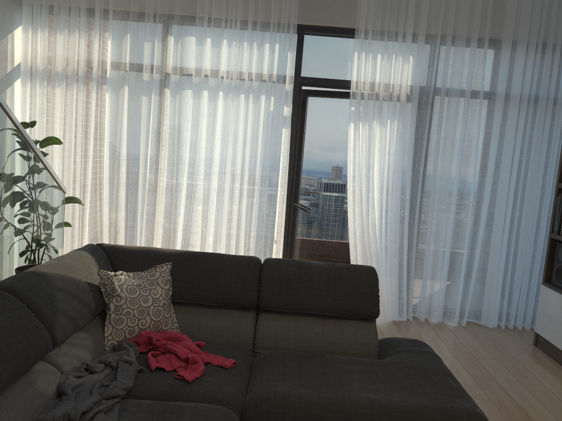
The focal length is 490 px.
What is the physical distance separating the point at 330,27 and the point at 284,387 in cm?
326

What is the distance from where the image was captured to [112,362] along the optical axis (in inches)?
79.9

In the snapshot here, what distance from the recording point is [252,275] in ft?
8.62

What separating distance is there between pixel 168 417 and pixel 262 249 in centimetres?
271

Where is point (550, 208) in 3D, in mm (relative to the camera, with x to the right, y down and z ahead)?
(2301, -21, 4151)

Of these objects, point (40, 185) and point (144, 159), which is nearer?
point (40, 185)

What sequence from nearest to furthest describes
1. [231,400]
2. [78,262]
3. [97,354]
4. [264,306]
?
[231,400]
[97,354]
[78,262]
[264,306]

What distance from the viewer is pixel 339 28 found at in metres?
4.23

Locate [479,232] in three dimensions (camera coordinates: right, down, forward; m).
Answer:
(1.70, 0.18, 4.15)

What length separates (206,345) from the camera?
7.75 feet

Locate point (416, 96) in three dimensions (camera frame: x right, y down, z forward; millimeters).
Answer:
(1120, -943, 4011)

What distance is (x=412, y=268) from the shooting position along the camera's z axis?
4176mm

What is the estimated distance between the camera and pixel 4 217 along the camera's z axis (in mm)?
2185

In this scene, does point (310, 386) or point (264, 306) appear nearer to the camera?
point (310, 386)

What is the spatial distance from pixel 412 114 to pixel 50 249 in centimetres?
290

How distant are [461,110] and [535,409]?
7.70 feet

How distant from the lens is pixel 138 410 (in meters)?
1.72

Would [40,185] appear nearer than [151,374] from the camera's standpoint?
No

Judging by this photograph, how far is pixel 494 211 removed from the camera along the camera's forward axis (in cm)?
418

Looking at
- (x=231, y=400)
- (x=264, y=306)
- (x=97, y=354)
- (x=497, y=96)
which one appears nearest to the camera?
(x=231, y=400)

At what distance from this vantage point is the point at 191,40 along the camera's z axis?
4.19 metres

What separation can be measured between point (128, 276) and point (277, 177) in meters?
2.07

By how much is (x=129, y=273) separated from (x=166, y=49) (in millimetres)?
2436
